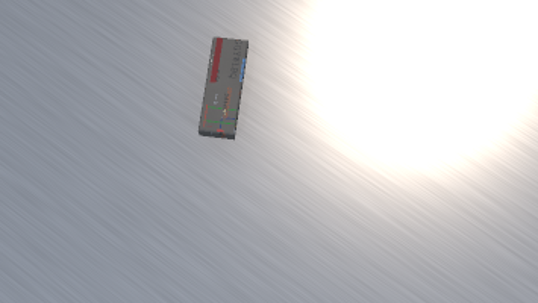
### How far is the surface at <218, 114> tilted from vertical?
approximately 90°

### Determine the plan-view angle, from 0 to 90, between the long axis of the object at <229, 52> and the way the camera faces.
approximately 5°

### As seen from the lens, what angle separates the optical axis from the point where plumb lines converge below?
approximately 17°

